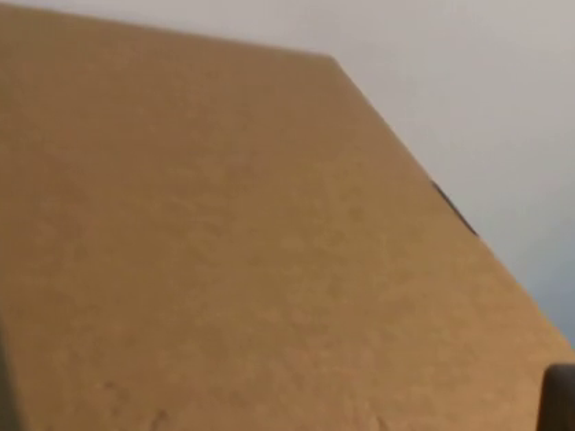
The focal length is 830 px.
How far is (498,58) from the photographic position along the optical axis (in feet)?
2.012

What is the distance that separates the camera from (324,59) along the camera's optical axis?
0.533 m

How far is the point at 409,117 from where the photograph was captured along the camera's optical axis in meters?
0.611

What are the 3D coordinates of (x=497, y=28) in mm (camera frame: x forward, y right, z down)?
(591, 147, -131)

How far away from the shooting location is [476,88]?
2.051ft

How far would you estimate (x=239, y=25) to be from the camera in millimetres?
487

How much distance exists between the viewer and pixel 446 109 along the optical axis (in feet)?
2.045

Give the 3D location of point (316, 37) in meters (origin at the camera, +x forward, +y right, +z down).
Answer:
(0.520, 0.018, -0.110)

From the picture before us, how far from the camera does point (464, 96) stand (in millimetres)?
624

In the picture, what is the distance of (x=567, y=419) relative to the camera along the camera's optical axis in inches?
4.00

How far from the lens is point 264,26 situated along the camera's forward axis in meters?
0.495
